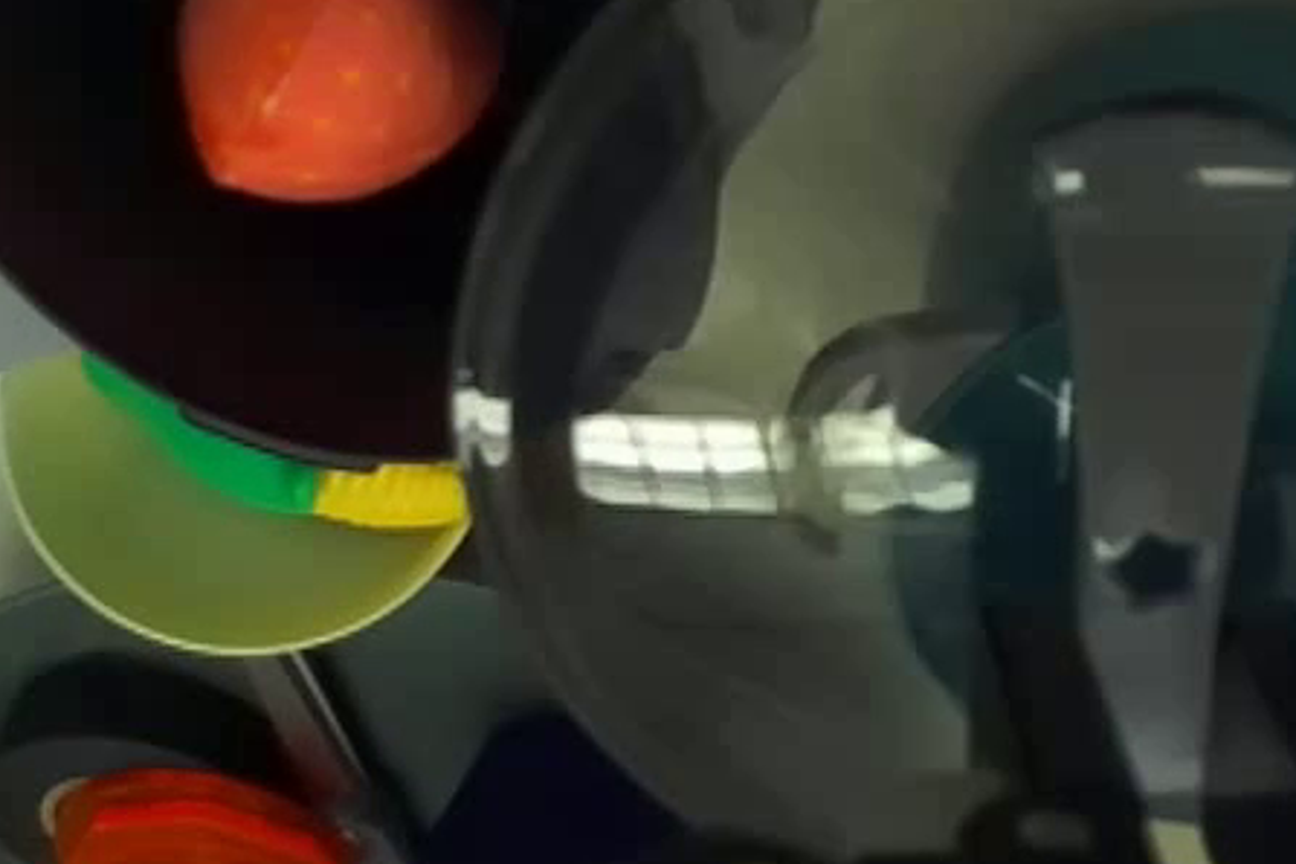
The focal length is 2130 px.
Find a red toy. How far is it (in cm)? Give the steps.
Position in the image: (329, 36)
Opposite edges: (174, 42), (504, 22)
Size in pixels = √((504 − 174)² + (42 − 22)²) = 331 px
Real size ≈ 4.9 cm
Depth = focal length × real size / size in pixels = 2130 × 4.9 / 331 = 31.5 cm
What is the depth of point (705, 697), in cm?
18.3
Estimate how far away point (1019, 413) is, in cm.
17.0
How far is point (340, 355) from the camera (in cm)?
32.8
